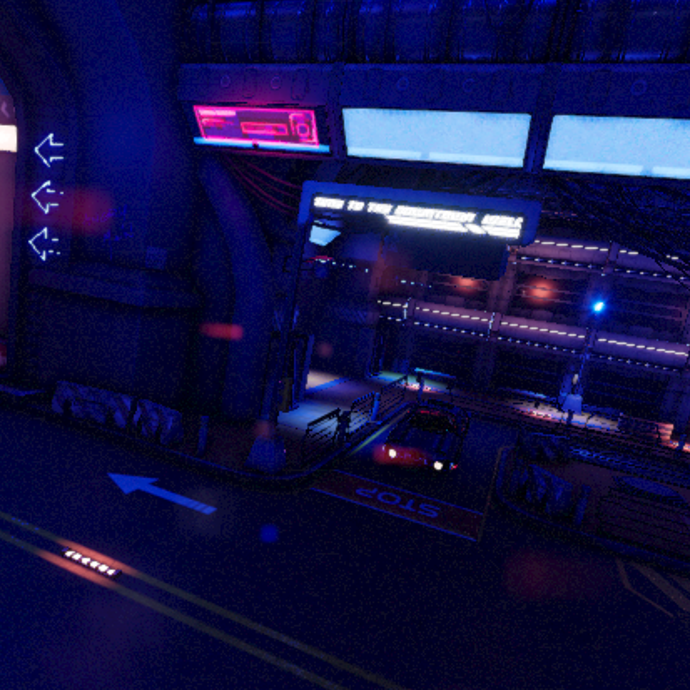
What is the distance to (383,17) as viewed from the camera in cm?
1362

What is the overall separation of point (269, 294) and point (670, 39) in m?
11.6

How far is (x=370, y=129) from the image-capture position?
14389mm

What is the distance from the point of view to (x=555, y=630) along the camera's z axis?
363 inches

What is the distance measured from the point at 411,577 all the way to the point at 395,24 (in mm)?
12674

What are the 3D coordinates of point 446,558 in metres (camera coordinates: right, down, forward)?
(2.08, 4.49, 11.07)

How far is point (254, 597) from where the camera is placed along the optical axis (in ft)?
27.5

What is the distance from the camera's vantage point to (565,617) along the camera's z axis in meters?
9.72

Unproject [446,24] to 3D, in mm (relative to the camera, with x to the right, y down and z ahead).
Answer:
(2263, -7335, 13188)

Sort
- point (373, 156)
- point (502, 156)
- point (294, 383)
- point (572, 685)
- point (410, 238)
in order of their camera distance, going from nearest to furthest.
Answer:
point (572, 685)
point (410, 238)
point (502, 156)
point (373, 156)
point (294, 383)

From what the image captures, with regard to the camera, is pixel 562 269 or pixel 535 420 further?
pixel 562 269

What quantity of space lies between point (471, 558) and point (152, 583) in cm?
660

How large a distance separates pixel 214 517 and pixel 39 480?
399 centimetres

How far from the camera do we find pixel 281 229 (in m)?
18.9

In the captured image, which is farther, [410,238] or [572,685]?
[410,238]

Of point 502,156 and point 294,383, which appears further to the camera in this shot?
point 294,383

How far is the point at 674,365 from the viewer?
1170 inches

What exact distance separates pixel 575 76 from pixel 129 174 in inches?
459

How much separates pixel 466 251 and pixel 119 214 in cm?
1025

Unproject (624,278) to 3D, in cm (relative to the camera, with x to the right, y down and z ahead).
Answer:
(1501, -349, 3097)

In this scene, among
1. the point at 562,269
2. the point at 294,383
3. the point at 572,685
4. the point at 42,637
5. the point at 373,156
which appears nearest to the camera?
the point at 42,637

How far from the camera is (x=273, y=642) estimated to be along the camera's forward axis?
7419mm

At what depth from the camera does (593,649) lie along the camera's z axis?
8.92m
